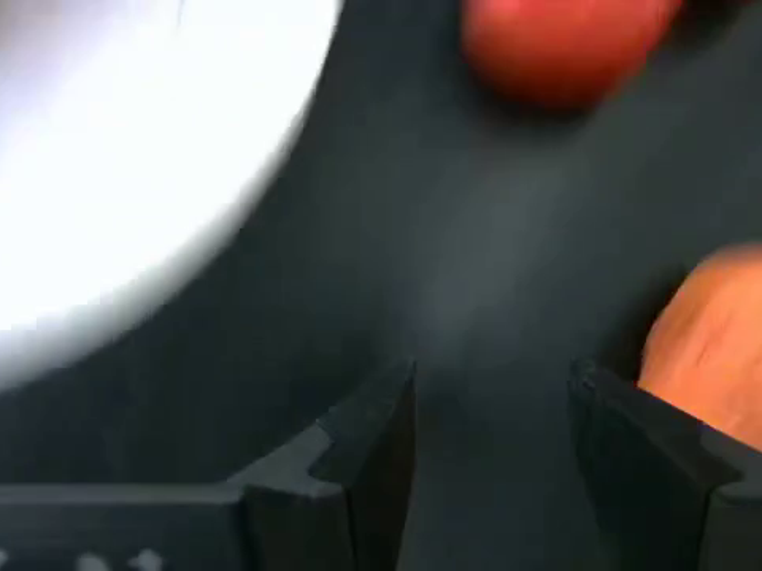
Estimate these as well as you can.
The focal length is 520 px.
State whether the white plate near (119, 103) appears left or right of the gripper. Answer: left
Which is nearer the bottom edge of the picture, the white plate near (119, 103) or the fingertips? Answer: the fingertips
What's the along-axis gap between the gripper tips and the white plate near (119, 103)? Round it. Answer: 0.12m
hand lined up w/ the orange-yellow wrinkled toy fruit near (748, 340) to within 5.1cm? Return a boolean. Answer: false
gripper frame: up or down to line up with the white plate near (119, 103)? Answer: up
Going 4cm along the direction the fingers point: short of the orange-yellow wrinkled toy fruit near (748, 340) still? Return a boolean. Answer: true
